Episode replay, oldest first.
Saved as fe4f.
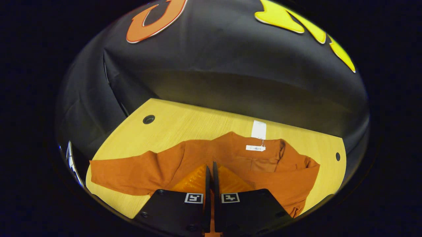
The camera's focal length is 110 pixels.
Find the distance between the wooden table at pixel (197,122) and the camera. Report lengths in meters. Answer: 0.360 meters
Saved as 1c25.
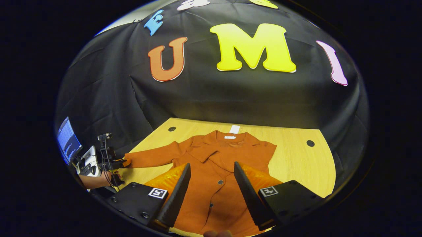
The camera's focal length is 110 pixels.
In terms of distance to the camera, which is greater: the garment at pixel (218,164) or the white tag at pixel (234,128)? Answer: The white tag
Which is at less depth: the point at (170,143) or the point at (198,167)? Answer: The point at (198,167)
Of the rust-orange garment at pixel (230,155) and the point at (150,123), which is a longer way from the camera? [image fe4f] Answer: The point at (150,123)
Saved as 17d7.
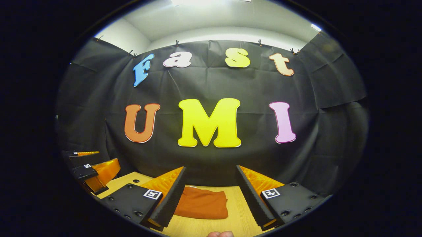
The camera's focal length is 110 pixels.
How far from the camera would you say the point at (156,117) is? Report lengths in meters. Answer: 0.592 meters
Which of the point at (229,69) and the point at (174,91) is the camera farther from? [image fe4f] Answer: The point at (174,91)
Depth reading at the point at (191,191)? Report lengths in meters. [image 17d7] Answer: 0.512 meters
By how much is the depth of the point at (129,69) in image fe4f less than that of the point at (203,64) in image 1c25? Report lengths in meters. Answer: 0.149 meters
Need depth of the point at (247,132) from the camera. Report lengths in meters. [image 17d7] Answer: 0.560 meters
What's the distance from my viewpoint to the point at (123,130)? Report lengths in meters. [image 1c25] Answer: 0.703 meters
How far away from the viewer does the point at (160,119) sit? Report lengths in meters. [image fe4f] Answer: 0.366 meters
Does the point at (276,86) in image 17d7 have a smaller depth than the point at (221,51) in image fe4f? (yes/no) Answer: No
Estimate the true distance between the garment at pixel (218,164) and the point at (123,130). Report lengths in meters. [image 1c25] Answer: 0.883 meters
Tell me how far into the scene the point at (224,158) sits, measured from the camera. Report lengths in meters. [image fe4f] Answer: 0.243 meters
